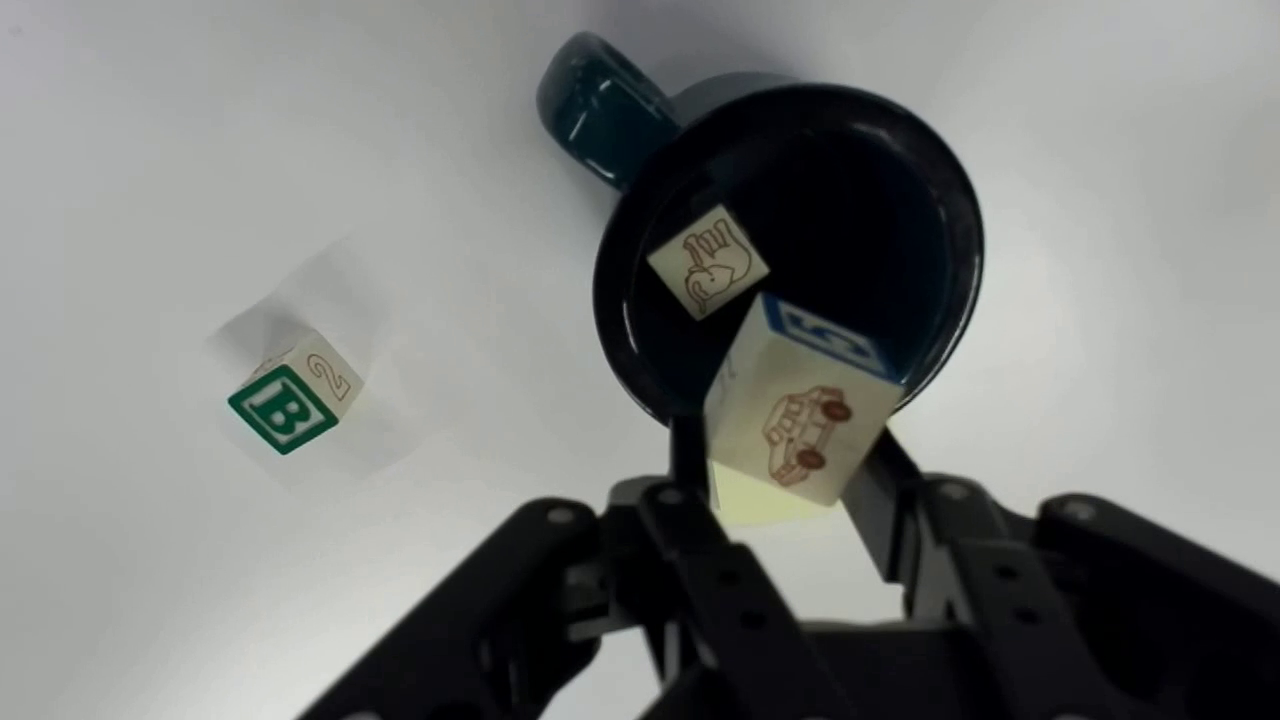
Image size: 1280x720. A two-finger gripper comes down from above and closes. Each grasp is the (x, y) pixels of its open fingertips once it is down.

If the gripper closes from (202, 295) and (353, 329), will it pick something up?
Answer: No

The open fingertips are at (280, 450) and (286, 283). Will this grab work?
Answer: Yes

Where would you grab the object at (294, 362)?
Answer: [[214, 336], [402, 412]]

